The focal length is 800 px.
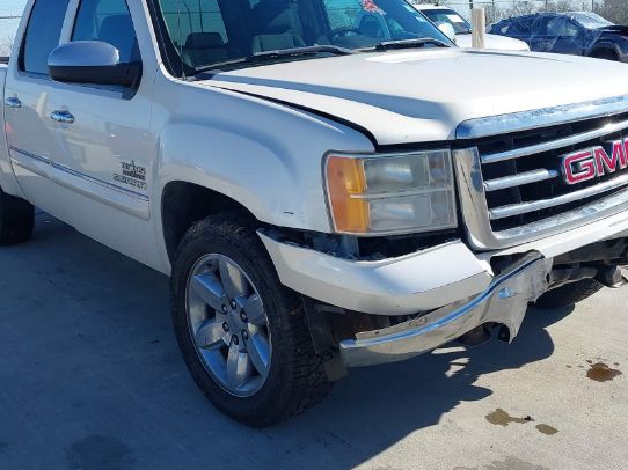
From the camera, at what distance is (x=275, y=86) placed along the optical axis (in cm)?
325

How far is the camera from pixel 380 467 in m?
3.05

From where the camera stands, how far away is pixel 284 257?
2.83m

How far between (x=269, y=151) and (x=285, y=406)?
989 mm

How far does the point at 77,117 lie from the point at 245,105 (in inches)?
61.3

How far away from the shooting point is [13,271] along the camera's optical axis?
5745 mm

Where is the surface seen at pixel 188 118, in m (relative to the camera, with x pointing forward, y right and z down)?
(3.37, -0.53, -0.49)

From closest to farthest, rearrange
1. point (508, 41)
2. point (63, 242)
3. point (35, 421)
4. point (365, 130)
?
point (365, 130) < point (35, 421) < point (508, 41) < point (63, 242)

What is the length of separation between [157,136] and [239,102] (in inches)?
23.7

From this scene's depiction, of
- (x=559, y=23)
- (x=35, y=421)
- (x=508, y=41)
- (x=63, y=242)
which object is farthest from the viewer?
(x=559, y=23)

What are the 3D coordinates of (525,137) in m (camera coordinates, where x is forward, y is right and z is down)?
(2.91, 0.77, -0.36)

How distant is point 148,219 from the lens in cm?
379

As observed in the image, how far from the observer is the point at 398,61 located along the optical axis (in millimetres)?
3689

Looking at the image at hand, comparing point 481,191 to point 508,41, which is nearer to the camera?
point 481,191

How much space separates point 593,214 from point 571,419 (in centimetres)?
85

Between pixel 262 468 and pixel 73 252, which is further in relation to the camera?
pixel 73 252

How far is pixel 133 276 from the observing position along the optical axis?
5471 mm

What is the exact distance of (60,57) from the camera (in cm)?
373

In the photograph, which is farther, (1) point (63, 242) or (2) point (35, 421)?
(1) point (63, 242)

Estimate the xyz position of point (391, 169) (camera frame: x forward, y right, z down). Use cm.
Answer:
(269, 26, -22)

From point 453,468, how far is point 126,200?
2.01 meters

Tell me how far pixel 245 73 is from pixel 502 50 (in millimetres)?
1575

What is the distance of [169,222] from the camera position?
363cm
